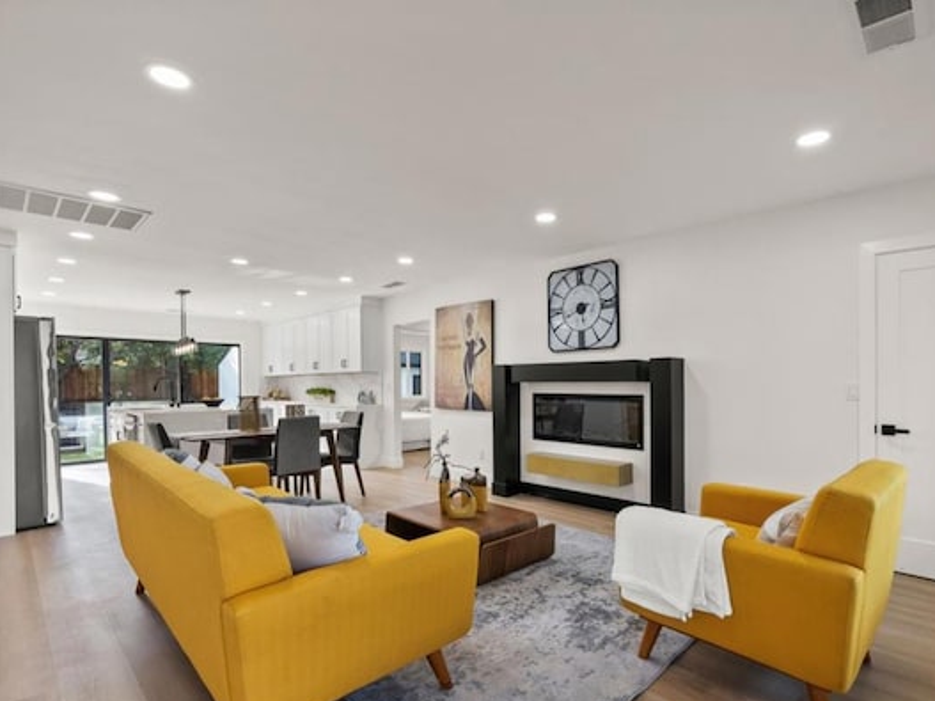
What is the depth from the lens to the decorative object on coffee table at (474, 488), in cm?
348.8
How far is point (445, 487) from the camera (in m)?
3.408
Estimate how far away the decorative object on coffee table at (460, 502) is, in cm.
339.6
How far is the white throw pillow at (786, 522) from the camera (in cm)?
204.5
